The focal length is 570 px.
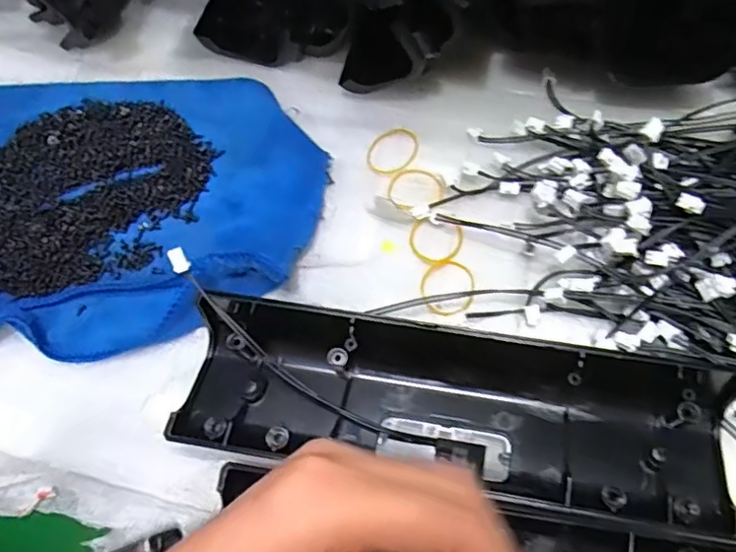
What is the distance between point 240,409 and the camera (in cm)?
27.5

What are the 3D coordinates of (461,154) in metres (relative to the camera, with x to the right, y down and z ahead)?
(0.054, -0.070, 0.329)

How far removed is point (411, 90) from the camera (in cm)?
35.0

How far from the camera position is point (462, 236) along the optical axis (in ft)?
1.014

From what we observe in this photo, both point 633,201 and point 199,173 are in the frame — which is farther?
point 199,173

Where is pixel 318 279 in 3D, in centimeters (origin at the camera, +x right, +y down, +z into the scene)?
(-2.6, 0.2, 31.3)

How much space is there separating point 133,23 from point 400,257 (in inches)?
10.11

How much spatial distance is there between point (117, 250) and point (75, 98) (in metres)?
0.114

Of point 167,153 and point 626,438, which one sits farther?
point 167,153

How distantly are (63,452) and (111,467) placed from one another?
0.081 ft

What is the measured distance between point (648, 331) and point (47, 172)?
0.342m

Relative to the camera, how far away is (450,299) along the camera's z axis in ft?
0.972

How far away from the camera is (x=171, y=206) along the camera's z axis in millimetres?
331

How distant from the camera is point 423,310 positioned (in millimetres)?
298

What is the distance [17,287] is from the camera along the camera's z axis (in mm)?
321

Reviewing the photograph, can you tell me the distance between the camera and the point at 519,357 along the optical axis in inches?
11.57

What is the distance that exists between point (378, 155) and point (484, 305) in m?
0.108

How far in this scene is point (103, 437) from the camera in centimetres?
28.4

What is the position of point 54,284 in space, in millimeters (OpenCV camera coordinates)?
(-168, 5, 323)

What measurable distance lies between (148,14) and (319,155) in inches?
7.06

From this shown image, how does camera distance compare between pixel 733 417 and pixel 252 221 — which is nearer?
pixel 733 417
